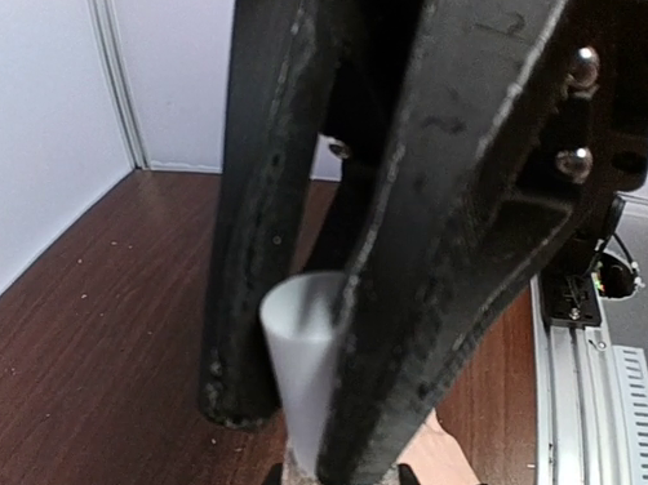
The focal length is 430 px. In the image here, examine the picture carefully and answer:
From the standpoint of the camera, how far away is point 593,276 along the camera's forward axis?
45.9cm

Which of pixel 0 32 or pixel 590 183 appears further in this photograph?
pixel 0 32

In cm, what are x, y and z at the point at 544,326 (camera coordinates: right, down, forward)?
(23.4, 8.9, 41.6)

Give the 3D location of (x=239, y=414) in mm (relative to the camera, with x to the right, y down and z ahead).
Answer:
(-12, 23, 55)

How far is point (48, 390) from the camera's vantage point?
0.392m

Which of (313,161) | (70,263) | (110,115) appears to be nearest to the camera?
(313,161)

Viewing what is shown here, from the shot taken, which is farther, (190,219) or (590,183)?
(190,219)

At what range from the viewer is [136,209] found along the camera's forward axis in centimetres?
67.6

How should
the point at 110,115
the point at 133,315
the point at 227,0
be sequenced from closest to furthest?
the point at 133,315, the point at 227,0, the point at 110,115

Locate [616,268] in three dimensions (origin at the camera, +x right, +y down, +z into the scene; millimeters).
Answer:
(372, 30, 467)

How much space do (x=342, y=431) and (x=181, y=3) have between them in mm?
764

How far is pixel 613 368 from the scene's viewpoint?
358 millimetres

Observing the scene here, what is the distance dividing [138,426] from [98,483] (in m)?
0.069

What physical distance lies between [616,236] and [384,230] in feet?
1.957

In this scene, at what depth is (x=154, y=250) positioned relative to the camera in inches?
22.79

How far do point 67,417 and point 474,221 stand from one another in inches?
18.14

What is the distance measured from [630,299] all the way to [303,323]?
529 millimetres

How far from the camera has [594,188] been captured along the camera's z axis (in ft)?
0.234

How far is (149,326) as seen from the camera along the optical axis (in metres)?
0.462

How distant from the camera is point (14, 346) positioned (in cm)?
44.4

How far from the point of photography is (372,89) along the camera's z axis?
72 millimetres

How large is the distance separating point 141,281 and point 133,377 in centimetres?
15.6

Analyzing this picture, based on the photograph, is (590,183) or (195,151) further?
(195,151)
